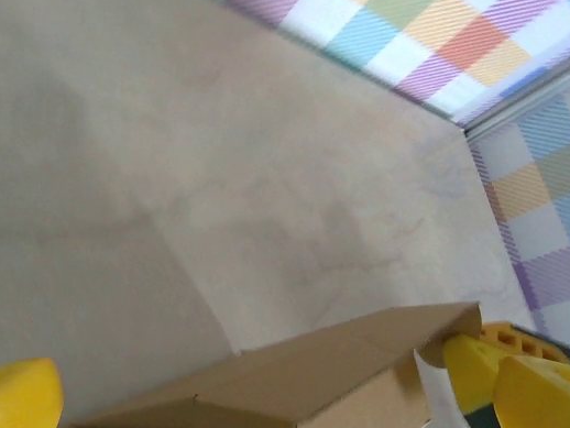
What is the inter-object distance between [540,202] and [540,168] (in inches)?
2.62

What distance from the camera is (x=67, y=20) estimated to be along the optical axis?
39.0cm

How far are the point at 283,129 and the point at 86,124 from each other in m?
0.232

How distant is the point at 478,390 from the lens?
0.224m

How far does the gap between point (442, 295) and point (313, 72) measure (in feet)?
1.169

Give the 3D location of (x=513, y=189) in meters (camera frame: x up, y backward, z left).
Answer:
(0.048, -0.862, -0.451)

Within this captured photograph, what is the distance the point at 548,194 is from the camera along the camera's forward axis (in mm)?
811

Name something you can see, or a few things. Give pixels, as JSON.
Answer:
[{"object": "box", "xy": [302, 394]}]

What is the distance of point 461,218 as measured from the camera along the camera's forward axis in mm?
710

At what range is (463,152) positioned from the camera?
33.03 inches

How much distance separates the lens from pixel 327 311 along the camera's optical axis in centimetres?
43.5

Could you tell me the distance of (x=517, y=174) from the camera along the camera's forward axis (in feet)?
2.827

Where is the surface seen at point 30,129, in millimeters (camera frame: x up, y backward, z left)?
(65, -324, 196)

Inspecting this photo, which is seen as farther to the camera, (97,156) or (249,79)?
(249,79)

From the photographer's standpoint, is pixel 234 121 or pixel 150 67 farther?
pixel 234 121

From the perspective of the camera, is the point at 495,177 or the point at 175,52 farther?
the point at 495,177

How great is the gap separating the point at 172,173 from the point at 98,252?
0.342ft

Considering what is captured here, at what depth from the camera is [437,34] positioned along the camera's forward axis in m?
0.695
